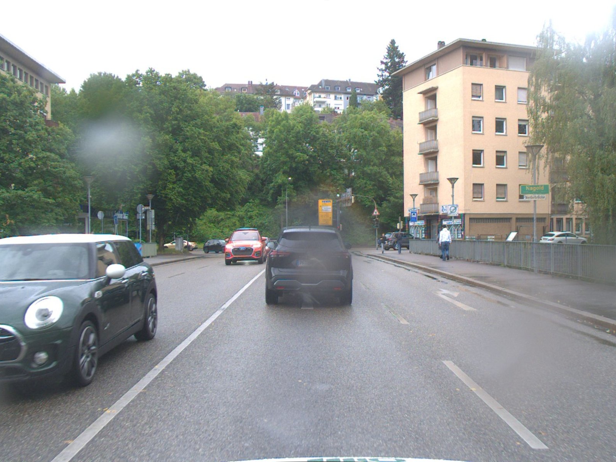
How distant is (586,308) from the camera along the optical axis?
11242 millimetres

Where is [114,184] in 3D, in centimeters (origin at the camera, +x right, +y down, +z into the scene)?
(-1598, -362, 5165)

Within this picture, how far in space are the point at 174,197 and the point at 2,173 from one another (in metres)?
13.2

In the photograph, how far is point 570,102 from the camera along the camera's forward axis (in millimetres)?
41895

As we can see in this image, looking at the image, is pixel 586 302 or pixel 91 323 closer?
pixel 91 323

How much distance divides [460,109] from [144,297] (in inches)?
2000

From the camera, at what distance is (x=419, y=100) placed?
6194 cm

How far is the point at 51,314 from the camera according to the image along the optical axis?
20.2 ft

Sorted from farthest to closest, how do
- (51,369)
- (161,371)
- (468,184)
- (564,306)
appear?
1. (468,184)
2. (564,306)
3. (161,371)
4. (51,369)

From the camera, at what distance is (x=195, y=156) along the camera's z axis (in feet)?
189

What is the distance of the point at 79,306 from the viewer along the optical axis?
6.27 metres

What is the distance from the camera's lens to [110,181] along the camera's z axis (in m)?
51.5

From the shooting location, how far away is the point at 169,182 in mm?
52920

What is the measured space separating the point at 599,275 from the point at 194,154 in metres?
42.4

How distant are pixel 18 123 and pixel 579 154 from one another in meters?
38.2

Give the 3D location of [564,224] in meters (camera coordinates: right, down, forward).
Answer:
(25.73, -0.65, 61.67)

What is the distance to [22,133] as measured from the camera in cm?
4104

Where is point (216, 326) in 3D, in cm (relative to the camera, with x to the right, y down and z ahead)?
(-144, 143, 984)

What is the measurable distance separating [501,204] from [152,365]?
5280 cm

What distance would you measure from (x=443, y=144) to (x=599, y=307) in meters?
47.7

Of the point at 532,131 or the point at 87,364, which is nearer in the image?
the point at 87,364

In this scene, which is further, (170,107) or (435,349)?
(170,107)

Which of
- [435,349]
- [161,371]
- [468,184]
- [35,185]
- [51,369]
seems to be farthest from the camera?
[468,184]
